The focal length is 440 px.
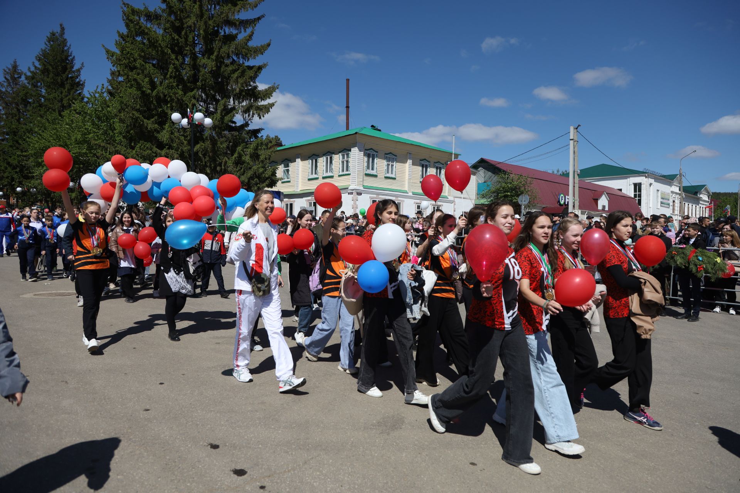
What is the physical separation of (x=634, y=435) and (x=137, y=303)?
931 cm

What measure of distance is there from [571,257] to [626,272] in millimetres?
608

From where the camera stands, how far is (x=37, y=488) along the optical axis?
2854mm

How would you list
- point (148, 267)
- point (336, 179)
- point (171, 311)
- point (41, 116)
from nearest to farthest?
point (171, 311), point (148, 267), point (336, 179), point (41, 116)

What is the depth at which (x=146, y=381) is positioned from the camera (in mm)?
4891

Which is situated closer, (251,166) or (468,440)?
(468,440)

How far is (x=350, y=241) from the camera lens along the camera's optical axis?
177 inches

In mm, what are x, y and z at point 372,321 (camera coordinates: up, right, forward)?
(-776, 30, 4578)

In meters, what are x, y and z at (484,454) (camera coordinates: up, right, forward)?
(-1.65, 0.91, 3.49)

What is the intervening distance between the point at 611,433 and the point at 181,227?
479 cm

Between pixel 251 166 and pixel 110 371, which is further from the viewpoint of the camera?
pixel 251 166

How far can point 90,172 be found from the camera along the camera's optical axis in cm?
3703

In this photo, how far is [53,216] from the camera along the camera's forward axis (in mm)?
15500

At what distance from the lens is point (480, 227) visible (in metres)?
3.28

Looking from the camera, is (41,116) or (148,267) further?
(41,116)

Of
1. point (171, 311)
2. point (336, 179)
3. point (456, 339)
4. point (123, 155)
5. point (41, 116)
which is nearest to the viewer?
point (456, 339)

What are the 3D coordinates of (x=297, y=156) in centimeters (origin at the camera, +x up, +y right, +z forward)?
(733, -589, 3569)

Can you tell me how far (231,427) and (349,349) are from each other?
1875 millimetres

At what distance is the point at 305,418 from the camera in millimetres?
4035

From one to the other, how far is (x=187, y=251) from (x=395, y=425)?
4.51 meters

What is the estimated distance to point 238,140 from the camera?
26141 mm

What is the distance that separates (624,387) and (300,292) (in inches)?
172

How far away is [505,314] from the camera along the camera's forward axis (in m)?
3.36
